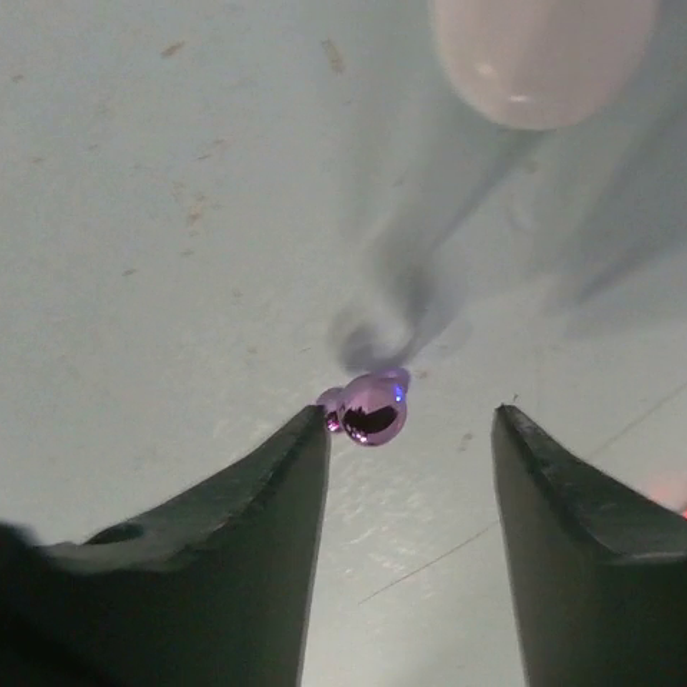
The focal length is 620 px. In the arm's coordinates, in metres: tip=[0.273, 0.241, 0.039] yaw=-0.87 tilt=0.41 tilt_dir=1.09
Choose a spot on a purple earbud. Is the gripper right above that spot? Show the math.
Purple earbud: pixel (364, 407)
Spot straight below the gripper: (426, 362)
Error right in the picture ≈ -0.014 m
Error up in the picture ≈ -0.008 m
Picture right, in the arm's axes = (cos(yaw), sin(yaw)) = (cos(-0.87), sin(-0.87)) = (0.645, -0.764)
Picture up, in the arm's axes = (-sin(yaw), cos(yaw)) = (0.764, 0.645)
Move = error right × picture right + error up × picture up = -0.014 × (0.645, -0.764) + (-0.008) × (0.764, 0.645) = (-0.015, 0.006) m
Target = tip + move = (0.273, 0.241) + (-0.015, 0.006) = (0.258, 0.247) m
Distance to move = √((-0.015)² + 0.006²) = 0.016 m
Lined up (within 0.02 m)? 0.016 < 0.02, so yes
